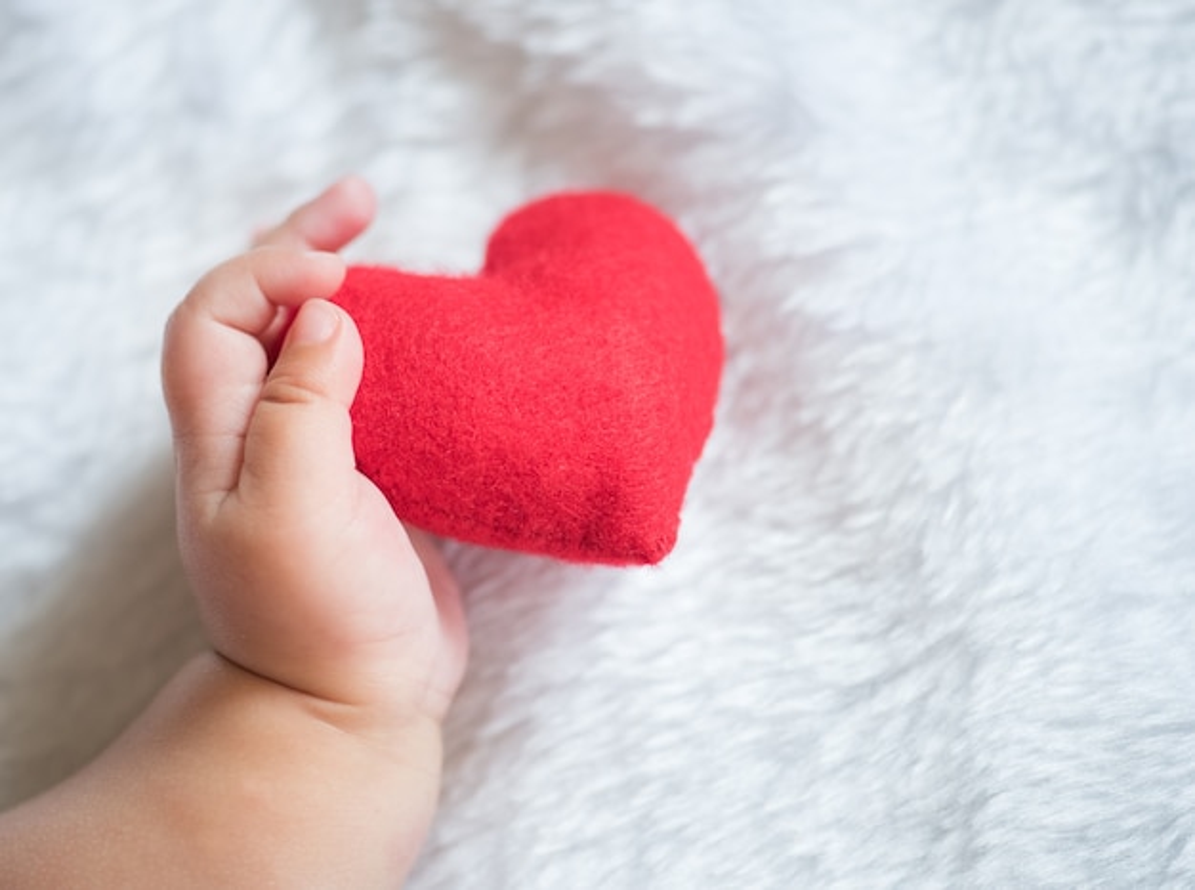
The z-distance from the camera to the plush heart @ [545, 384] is 26.5 centimetres.
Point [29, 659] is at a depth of 30.9 centimetres.
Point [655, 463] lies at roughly 26.6 centimetres from the camera.
